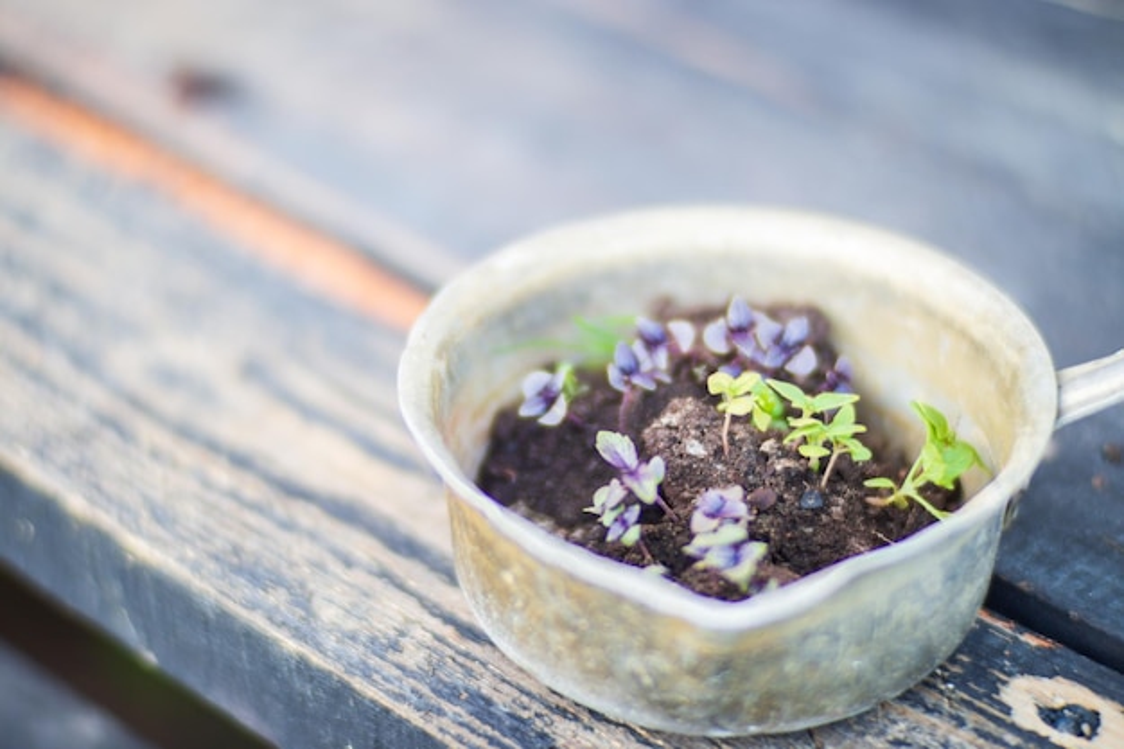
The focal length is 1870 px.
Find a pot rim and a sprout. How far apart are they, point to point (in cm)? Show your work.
Pot rim: pixel (663, 588), depth ≈ 38.9 cm
Sprout: pixel (930, 464), depth ≈ 43.9 cm
Gap across the image ≈ 7.0 cm
Depth gap = 43.9 - 38.9 = 5.0 cm
Total distance = sqrt(gap across the image^2 + depth gap^2) = sqrt(7.0^2 + 5.0^2) = 8.6 cm
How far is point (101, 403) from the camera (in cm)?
54.5
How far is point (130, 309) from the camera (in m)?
0.586
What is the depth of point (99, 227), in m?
0.625
